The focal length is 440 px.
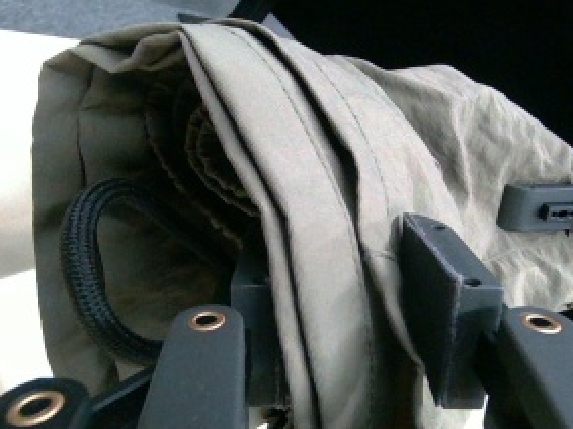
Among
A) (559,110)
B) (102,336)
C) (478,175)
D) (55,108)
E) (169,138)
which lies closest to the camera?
(102,336)

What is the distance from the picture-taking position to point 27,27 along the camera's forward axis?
1165 millimetres

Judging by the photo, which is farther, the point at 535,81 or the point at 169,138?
the point at 535,81

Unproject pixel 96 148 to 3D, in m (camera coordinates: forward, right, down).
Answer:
(0.137, -0.058, -0.020)

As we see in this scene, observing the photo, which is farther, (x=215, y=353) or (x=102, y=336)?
(x=102, y=336)

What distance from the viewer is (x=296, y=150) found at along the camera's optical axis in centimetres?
8.3

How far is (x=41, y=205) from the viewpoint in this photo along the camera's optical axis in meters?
0.135

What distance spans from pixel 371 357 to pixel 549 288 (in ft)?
0.629

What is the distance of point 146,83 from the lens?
0.137m

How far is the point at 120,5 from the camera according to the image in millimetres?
1411

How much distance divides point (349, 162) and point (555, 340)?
1.94 inches

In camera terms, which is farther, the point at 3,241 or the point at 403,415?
the point at 3,241

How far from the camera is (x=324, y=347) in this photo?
3.04 inches

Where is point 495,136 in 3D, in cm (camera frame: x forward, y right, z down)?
(21.4, 10.4, -3.9)

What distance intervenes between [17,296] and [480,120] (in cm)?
23.9

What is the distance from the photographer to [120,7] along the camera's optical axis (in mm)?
1404

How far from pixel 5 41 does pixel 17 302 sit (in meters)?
0.178

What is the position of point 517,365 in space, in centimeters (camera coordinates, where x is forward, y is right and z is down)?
(6.0, 3.3, 2.1)

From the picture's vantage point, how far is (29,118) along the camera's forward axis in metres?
0.269

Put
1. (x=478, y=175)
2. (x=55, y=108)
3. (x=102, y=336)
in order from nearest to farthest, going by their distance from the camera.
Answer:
(x=102, y=336) → (x=55, y=108) → (x=478, y=175)

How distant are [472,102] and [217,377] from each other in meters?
0.193

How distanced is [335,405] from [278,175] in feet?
0.138

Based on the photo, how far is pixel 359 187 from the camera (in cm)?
8.9
